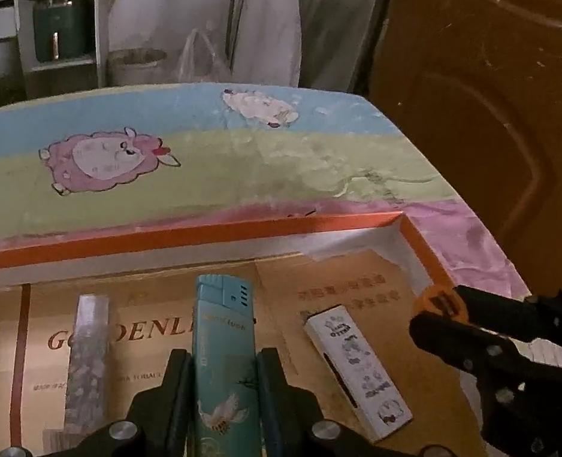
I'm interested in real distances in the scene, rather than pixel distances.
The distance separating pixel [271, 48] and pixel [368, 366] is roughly 1.27 m.
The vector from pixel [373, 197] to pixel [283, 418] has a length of 0.28 m.
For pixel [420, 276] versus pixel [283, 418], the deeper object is pixel [420, 276].
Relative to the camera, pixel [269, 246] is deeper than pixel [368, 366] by 0.06 m.
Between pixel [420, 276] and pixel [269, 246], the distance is 0.11 m.
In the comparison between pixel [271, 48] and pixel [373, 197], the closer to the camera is pixel [373, 197].
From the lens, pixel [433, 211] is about 0.34 m away.
